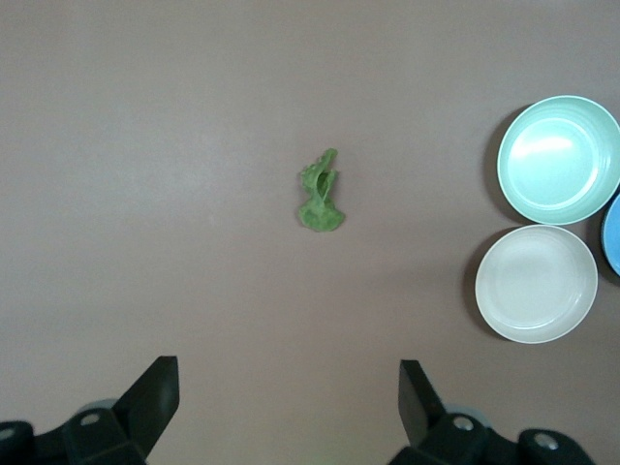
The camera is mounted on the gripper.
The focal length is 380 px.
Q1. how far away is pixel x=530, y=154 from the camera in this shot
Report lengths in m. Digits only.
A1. 0.596

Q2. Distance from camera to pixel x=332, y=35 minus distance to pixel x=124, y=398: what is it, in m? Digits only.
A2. 0.463

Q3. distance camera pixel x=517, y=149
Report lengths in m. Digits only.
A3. 0.595

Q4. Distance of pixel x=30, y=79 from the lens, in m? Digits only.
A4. 0.591

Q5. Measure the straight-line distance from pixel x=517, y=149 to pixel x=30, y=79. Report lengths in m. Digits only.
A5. 0.783

